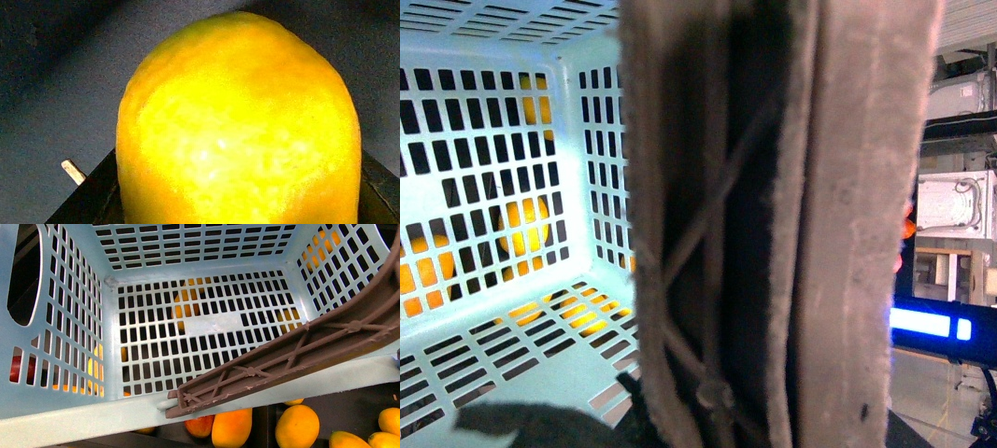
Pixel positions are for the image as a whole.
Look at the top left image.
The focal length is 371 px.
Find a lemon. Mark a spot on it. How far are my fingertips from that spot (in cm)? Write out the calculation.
Where the fingertips would meet: pixel (236, 146), depth ~ 10.0 cm
Lemon: pixel (235, 152), depth ~ 6.0 cm
Ahead = object depth - fingertip depth = 6.0 - 10.0 = -4.0 cm
Right of the fingertips ~ -0.3 cm
Down from the fingertips ~ -0.8 cm
Straight-line distance = sqrt(ahead**2 + right**2 + down**2) = sqrt((-4.0)**2 + (-0.3)**2 + (-0.8)**2) = 4.1 cm
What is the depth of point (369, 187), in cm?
7.8
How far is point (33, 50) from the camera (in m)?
0.119
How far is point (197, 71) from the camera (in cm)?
6.5
